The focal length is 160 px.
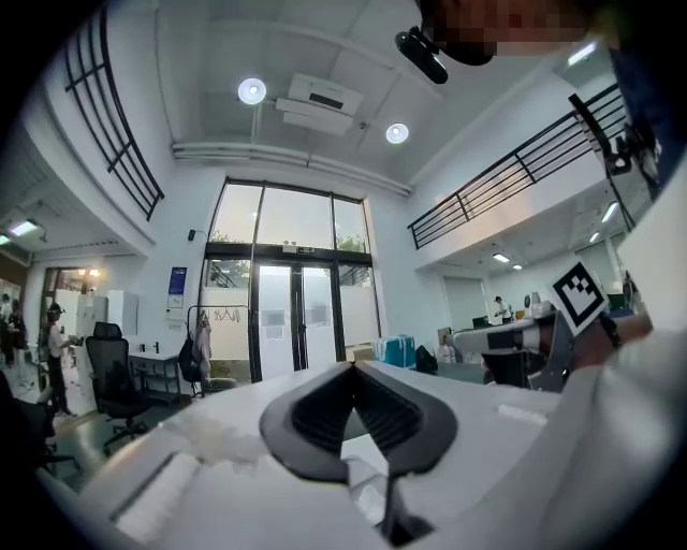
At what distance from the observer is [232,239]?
2451mm

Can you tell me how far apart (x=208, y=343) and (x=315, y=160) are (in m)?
3.798

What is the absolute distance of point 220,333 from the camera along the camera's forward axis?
200.6 centimetres

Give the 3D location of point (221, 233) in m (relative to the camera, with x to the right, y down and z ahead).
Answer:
(-2.233, -0.812, 2.389)

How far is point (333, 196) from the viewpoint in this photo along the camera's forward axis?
3.504m

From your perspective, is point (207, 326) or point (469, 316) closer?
point (207, 326)

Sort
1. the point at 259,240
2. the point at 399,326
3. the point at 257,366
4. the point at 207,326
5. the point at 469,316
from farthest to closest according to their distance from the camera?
the point at 469,316 > the point at 399,326 > the point at 259,240 > the point at 257,366 > the point at 207,326

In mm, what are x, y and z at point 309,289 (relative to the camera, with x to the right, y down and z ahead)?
(-674, 184, 2829)

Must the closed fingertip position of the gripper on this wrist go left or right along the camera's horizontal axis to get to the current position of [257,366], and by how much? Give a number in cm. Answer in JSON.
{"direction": "left", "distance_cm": 141.4}

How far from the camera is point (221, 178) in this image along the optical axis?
237.7cm

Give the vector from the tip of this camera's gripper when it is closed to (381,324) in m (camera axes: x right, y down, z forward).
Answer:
(0.660, 0.844, 2.952)

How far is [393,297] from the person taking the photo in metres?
3.128

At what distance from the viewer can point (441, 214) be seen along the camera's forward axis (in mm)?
3007

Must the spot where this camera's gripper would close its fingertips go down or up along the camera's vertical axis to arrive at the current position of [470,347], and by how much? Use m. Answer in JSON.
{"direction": "down", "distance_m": 0.042}

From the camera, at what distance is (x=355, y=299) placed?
3114 mm

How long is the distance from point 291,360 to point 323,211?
2987 mm

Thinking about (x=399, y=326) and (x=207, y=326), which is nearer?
(x=207, y=326)

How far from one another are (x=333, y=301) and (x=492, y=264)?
15.792 feet

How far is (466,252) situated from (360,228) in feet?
7.706

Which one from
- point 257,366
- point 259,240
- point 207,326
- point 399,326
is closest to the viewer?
point 207,326

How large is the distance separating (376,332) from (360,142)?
4392mm

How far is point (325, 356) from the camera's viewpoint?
2643mm

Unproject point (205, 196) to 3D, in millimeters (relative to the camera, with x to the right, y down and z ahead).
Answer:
(-2523, -1483, 2133)

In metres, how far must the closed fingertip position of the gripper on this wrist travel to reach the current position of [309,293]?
2.793

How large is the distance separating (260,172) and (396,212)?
127.04 inches

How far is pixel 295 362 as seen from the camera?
7.936 ft
